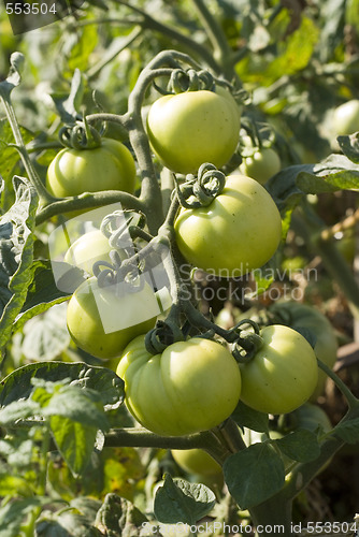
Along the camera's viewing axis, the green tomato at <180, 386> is 0.598 metres out.
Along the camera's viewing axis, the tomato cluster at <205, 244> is 0.640 metres out.
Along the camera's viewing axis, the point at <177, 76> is 0.696 metres out.
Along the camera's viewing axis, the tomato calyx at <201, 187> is 0.648 metres out.
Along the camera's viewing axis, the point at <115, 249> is 0.654 metres out.
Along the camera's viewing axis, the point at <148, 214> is 0.707 metres out.
